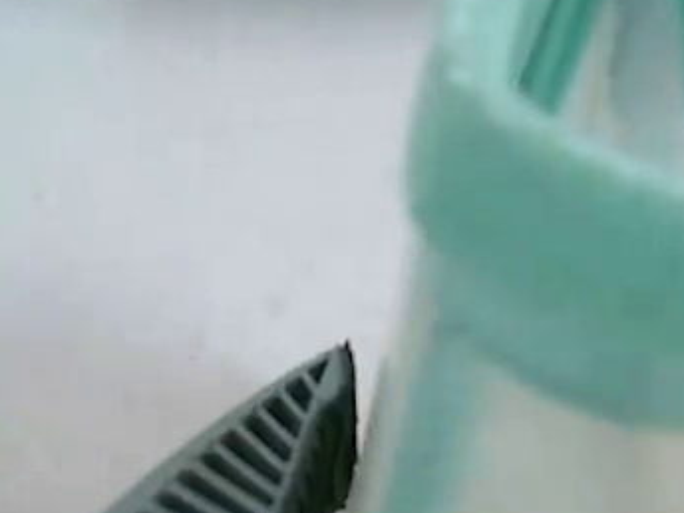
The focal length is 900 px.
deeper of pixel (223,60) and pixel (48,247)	pixel (223,60)
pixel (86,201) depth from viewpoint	36.1 cm
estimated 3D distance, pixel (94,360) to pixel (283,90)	16.2 cm
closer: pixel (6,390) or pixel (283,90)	pixel (6,390)
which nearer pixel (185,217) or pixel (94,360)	pixel (94,360)
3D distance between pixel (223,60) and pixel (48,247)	13.4 cm
